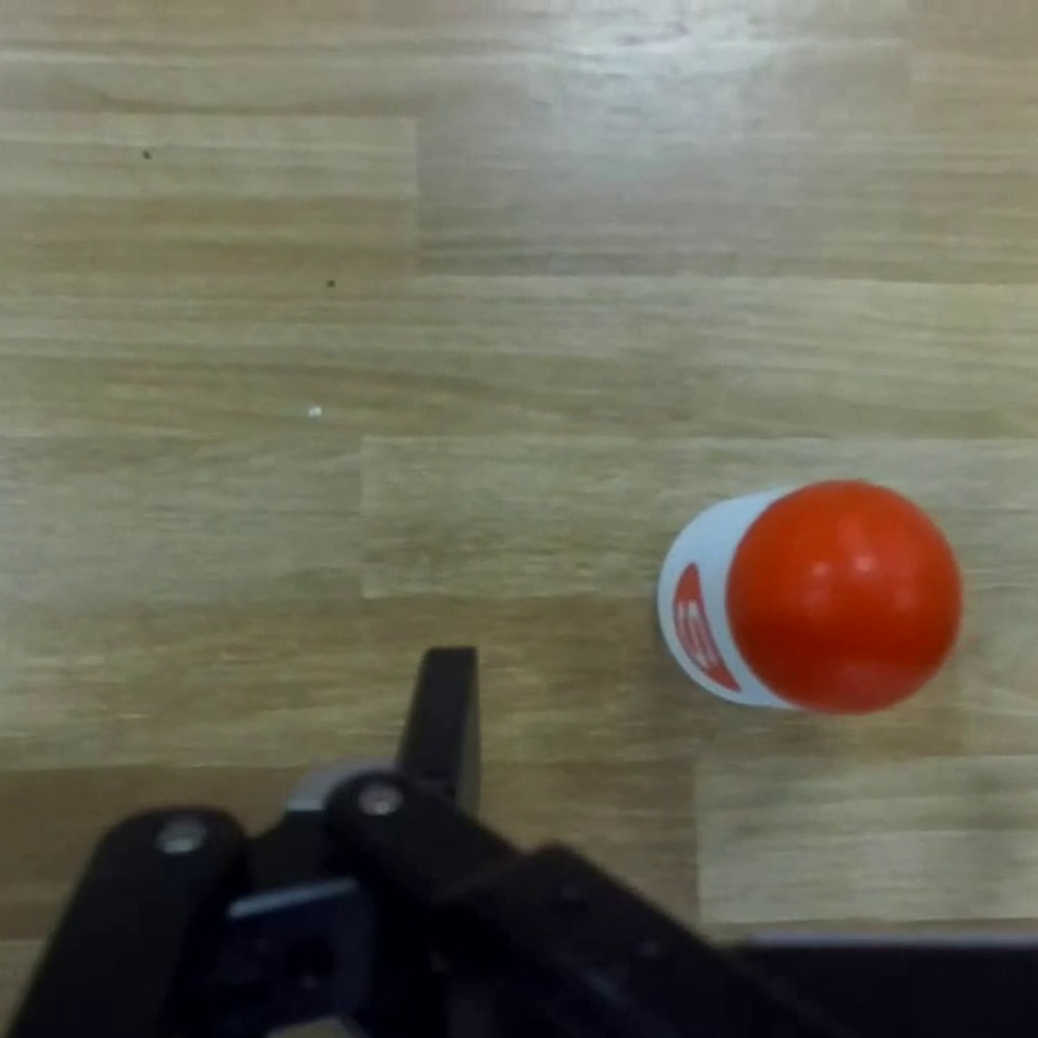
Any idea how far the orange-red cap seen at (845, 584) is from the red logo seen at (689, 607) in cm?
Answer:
4 centimetres.
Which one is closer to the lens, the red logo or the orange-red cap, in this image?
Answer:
The orange-red cap.
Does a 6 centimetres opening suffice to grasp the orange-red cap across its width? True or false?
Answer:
True.
